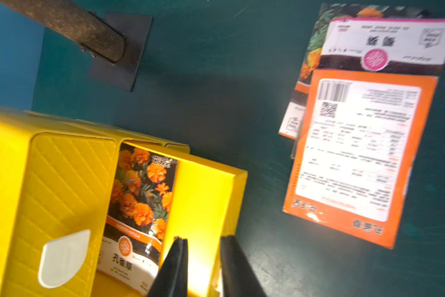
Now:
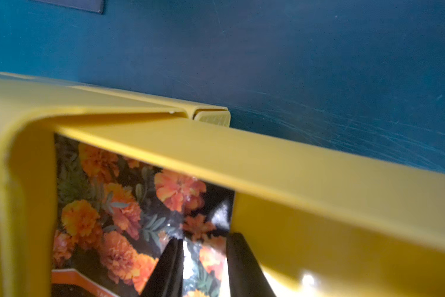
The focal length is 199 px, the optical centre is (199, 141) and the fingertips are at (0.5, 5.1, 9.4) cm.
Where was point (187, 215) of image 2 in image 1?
[158, 183]
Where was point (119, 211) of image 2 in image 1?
[131, 182]
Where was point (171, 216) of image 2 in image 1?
[152, 184]
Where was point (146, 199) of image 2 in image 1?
[143, 177]
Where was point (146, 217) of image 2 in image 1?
[143, 184]
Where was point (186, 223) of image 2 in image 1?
[158, 187]
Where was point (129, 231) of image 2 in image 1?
[134, 191]
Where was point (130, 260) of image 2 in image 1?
[133, 206]
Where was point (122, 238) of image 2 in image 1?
[131, 196]
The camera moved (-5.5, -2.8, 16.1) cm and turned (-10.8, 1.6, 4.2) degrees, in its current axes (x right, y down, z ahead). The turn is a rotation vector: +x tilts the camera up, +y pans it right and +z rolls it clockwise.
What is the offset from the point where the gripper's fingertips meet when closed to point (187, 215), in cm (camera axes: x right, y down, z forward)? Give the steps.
Match in image 1: (158, 183)
Lens distortion: small
Corrected for the turn = (158, 183) rotated by (10.8, -1.6, -4.2) degrees = (155, 148)
Parallax in y = 148 − 215 = -67 px
Pixels from centre = 148 − 141 = 7 px
Depth = (focal length × move down − pixels from centre × move ahead) / parallax = (199 × (-2.8) − 7 × 16.1) / (-67) = (-557.2 − 112.7) / (-67) = -669.9 / (-67) = 10.0 cm
Right of the camera ≈ -0.6 cm
Down from the camera ≈ 3.5 cm
From the fingertips = (right, down, depth) − fingertips = (-0.6, 3.5, 10.0) − (0.5, 5.1, 9.4) = (-1.1, -1.6, 0.6) cm
Would closing now pinch that exact spot? maybe
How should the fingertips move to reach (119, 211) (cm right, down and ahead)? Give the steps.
Match in image 1: (131, 182)
Lens distortion: small
Corrected for the turn = (131, 182) rotated by (10.8, -1.6, -4.2) degrees = (128, 149)
Parallax in y = 149 − 211 = -62 px
Pixels from centre = 149 − 141 = 8 px
Depth = (focal length × move down − pixels from centre × move ahead) / parallax = (199 × (-2.8) − 8 × 16.1) / (-62) = (-557.2 − 128.8) / (-62) = -686 / (-62) = 11.1 cm
Right of the camera ≈ -4.5 cm
Down from the camera ≈ 3.7 cm
From the fingertips = (right, down, depth) − fingertips = (-4.5, 3.7, 11.1) − (0.5, 5.1, 9.4) = (-5.0, -1.4, 1.7) cm
Would closing now pinch that exact spot? no
